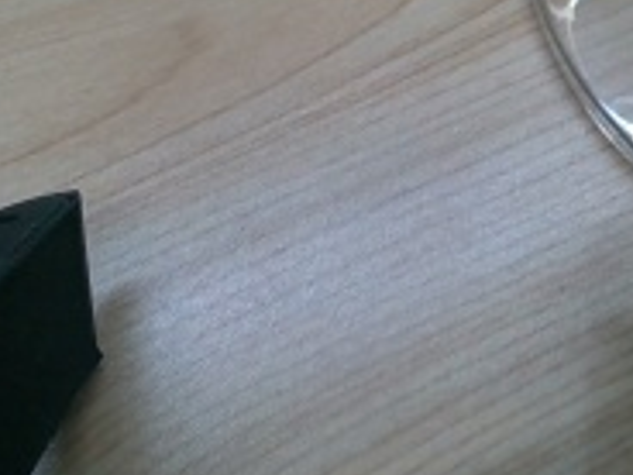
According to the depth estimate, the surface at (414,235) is eleven centimetres from the camera.
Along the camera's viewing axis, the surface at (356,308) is eleven centimetres out.
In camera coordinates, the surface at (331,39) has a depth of thirteen centimetres.
